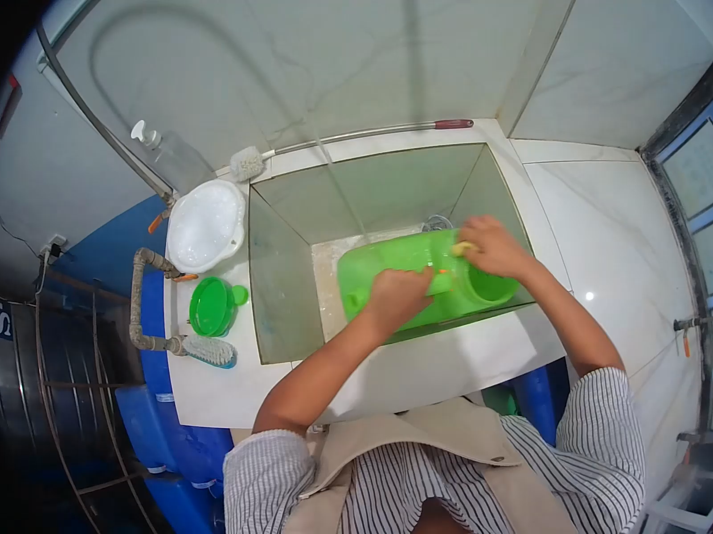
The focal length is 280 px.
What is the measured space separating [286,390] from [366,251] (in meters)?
0.26

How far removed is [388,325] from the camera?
35.9 centimetres

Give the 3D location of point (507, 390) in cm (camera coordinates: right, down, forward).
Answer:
(57.9, 49.3, 88.5)

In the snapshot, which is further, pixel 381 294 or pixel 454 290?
pixel 454 290

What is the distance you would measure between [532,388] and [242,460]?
0.81 meters

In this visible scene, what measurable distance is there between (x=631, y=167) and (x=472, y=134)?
57.6 cm

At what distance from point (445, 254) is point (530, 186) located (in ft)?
0.99

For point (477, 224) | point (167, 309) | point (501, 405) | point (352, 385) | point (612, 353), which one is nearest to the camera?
point (612, 353)

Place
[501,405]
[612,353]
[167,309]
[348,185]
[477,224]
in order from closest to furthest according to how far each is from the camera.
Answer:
[612,353]
[477,224]
[167,309]
[348,185]
[501,405]

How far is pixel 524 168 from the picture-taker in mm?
540

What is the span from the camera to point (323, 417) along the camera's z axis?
17.76 inches

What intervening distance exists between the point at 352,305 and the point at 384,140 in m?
0.39

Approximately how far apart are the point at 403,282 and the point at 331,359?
0.481ft

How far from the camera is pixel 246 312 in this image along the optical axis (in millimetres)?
514

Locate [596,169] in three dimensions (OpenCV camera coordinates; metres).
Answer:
(0.654, -0.277, 0.505)

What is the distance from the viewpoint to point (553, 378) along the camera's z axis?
0.62 m

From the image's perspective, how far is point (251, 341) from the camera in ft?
1.64

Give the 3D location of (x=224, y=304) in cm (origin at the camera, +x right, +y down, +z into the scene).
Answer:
(-25.6, 7.1, 48.4)

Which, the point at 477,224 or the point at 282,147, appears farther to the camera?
the point at 282,147

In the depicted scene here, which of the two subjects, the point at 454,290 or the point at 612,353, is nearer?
the point at 612,353

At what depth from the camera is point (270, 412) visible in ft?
1.02

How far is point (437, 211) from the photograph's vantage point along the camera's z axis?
2.894 feet

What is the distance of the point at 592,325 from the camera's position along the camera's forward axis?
0.27 metres
